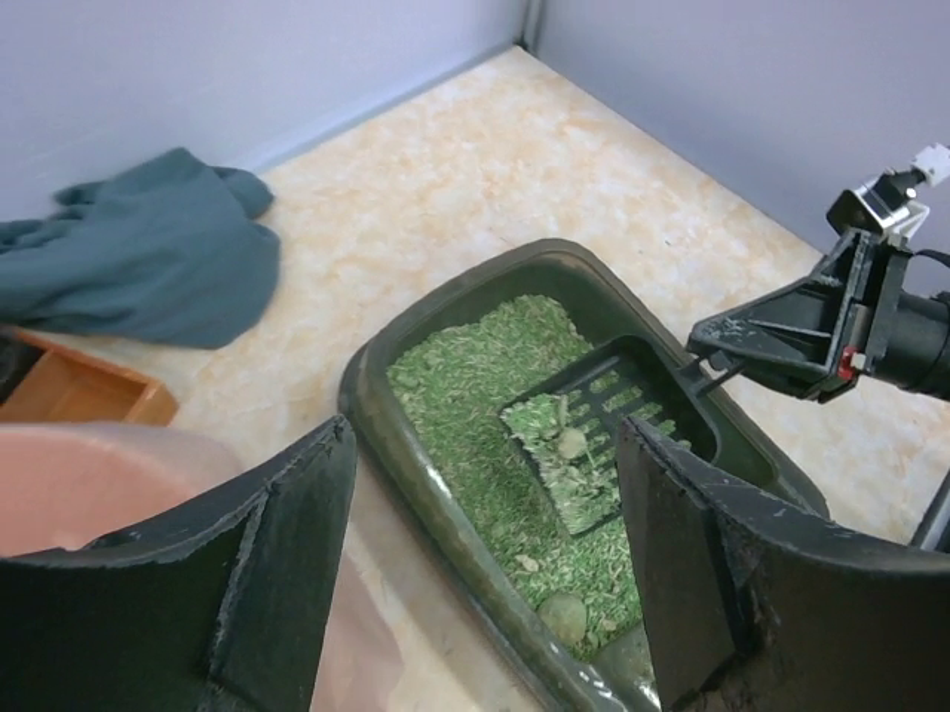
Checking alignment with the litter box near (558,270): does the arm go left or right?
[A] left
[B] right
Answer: B
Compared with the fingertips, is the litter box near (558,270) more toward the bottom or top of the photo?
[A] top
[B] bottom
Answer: A
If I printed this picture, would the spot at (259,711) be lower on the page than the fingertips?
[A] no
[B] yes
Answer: B
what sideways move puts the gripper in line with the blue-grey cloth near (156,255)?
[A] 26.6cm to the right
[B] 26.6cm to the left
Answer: B
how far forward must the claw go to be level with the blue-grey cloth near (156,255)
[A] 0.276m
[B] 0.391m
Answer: A
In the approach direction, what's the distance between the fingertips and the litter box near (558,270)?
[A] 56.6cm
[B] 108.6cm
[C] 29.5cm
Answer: C
